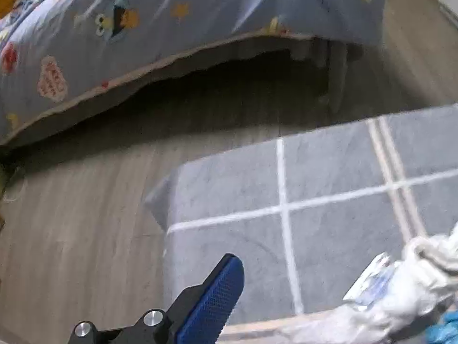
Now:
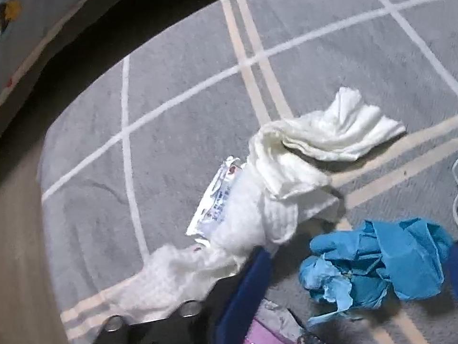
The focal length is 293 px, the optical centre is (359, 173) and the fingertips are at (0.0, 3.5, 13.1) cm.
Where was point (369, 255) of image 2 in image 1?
out of view
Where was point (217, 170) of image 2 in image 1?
[371, 260]
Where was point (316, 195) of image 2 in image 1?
[444, 289]
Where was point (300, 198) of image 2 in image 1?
[438, 290]
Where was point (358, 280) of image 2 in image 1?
out of view
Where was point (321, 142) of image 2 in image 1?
[447, 258]
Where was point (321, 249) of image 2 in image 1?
[450, 319]
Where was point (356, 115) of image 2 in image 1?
out of view
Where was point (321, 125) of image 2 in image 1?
[447, 246]
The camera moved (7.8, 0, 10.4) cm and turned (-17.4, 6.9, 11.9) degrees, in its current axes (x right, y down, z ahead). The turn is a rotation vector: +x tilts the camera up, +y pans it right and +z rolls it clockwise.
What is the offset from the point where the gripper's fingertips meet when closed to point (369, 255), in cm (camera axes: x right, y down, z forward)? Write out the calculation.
Same point in image 1: out of view, so can't triangulate
Depth by eye ≈ 11.8 cm
Right of the camera = (x − centre x) × depth ÷ focal length = (369 − 359) × 11.8 ÷ 293 = 0.4 cm
Down from the camera = (y − centre y) × depth ÷ focal length = (255 − 173) × 11.8 ÷ 293 = 3.3 cm
From the fingertips = (right, down, depth) − fingertips = (0.4, 3.3, 11.8) − (0.0, 3.5, 13.1) = (0.4, -0.2, -1.3) cm
Between the fingers? yes
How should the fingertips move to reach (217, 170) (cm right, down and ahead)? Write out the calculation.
Same point in image 1: (371, 260)
Lens distortion: too large to triangulate
Depth by eye ≈ 17.5 cm
Right of the camera ≈ -9.3 cm
Down from the camera ≈ -0.2 cm
From the fingertips = (right, down, depth) − fingertips = (-9.3, -0.2, 17.5) − (0.0, 3.5, 13.1) = (-9.3, -3.7, 4.4) cm
Between the fingers? no
